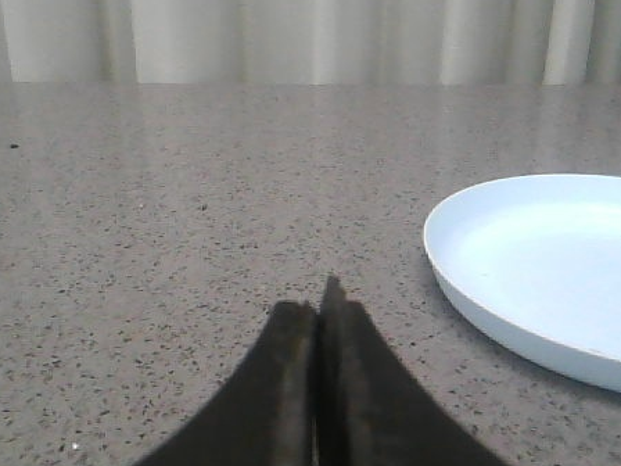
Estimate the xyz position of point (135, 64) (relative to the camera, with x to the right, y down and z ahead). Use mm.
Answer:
(-183, -176, 705)

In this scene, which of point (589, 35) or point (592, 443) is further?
point (589, 35)

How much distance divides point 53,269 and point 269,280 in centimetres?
10.6

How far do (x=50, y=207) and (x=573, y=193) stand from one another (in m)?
0.304

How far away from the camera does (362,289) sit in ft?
1.036

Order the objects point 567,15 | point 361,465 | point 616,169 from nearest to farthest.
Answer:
point 361,465 → point 616,169 → point 567,15

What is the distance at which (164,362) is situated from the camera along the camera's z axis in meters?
0.266

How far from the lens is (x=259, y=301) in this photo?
30.6 cm

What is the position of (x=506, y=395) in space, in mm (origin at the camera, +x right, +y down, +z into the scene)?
(70, 58, 247)

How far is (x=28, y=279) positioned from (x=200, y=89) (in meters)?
0.390

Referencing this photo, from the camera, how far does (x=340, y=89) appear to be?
67.8cm

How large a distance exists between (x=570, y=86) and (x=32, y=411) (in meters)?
0.603

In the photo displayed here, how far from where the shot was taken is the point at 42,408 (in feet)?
0.799

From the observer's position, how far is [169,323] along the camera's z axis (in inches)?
11.44

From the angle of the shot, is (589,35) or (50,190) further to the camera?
(589,35)

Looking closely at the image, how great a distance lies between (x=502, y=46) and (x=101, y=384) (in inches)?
22.62

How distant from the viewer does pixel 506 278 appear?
32.2cm

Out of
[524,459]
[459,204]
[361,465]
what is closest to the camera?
[361,465]

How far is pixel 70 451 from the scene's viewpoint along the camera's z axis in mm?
225

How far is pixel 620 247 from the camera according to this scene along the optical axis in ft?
1.151

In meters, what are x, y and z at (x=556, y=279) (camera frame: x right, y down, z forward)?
(0.116, 0.022, 0.321)

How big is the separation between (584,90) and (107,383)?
57.2 centimetres

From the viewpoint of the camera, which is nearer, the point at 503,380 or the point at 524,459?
the point at 524,459
